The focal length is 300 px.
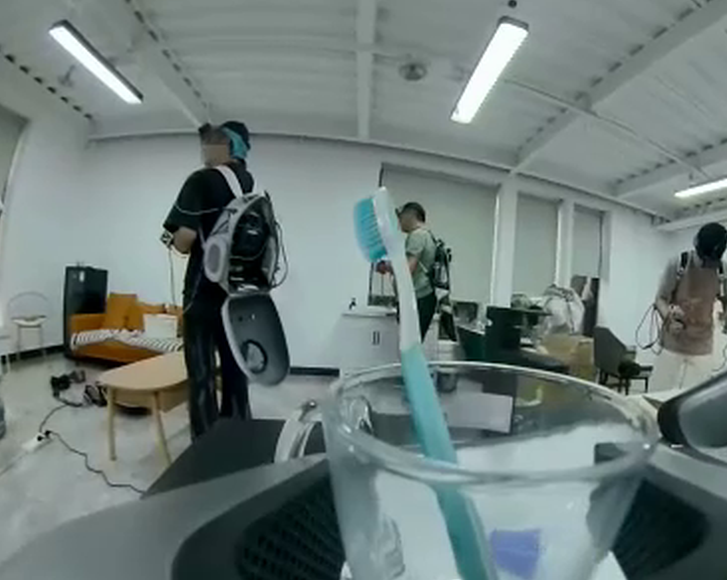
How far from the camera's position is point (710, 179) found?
1.844 m

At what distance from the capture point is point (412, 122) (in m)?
3.156

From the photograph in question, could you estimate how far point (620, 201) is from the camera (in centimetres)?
330.2

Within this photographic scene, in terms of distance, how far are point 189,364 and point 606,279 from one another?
190.65 inches

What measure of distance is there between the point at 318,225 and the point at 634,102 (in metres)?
3.517

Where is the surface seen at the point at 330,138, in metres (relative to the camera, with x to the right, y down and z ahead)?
(-0.447, -1.750, 3.447)

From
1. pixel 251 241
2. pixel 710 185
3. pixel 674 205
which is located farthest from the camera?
pixel 674 205

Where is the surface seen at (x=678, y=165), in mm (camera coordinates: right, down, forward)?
(3507, -1615, 2112)

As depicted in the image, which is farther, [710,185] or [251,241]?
[710,185]

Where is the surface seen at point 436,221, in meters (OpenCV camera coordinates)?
(0.880, -0.879, 3.690)

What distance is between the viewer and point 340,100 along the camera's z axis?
298.6 cm

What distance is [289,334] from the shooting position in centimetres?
353.8

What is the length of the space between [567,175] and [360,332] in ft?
11.082

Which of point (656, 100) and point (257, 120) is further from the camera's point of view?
point (257, 120)

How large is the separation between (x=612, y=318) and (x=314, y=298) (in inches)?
166.17

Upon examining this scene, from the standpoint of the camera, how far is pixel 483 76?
180.1 centimetres

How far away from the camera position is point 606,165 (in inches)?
113.01

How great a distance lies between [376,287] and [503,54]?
268.7 cm

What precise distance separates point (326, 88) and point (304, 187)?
3.801 ft

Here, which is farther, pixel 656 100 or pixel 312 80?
pixel 312 80

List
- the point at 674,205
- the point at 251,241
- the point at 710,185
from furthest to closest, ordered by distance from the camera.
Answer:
the point at 674,205 → the point at 710,185 → the point at 251,241

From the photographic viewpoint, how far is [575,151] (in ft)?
9.266

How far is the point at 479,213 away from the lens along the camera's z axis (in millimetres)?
3698
